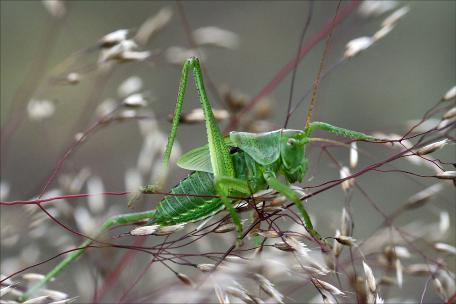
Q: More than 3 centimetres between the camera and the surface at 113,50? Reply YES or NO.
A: YES
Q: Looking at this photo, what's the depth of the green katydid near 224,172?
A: roughly 6.2 centimetres
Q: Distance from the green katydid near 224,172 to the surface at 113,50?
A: roughly 2.7 centimetres
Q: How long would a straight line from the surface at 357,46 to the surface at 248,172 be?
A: roughly 2.7 centimetres
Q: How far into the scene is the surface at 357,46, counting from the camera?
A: roughly 6.6 centimetres
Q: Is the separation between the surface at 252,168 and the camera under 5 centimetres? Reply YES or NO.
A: NO
